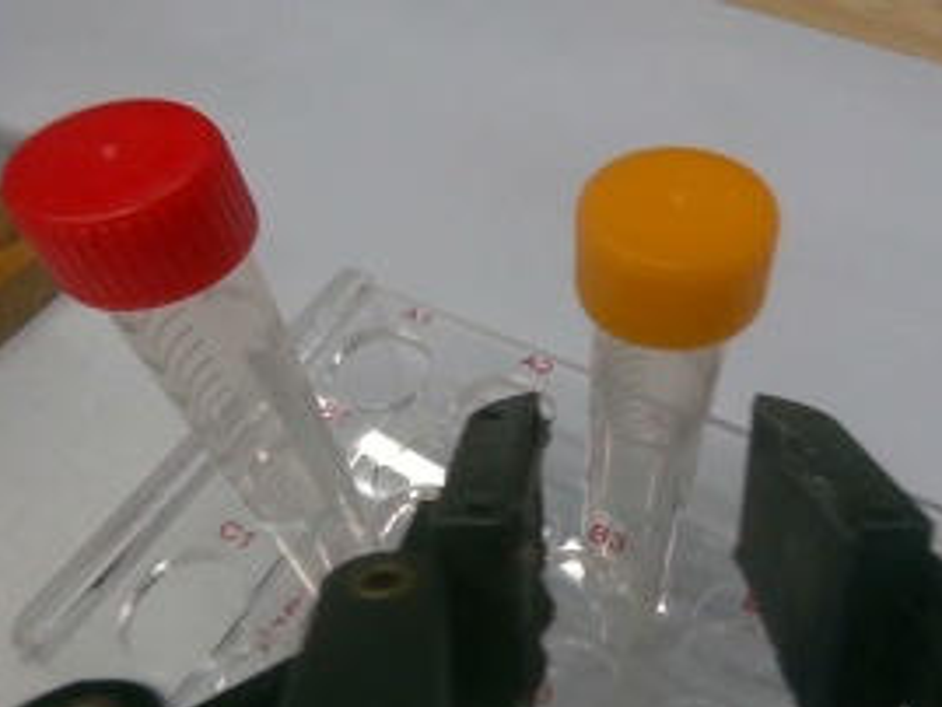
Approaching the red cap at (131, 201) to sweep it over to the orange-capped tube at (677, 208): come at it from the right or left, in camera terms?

left

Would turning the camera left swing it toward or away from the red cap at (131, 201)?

toward

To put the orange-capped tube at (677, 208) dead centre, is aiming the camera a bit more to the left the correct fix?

no

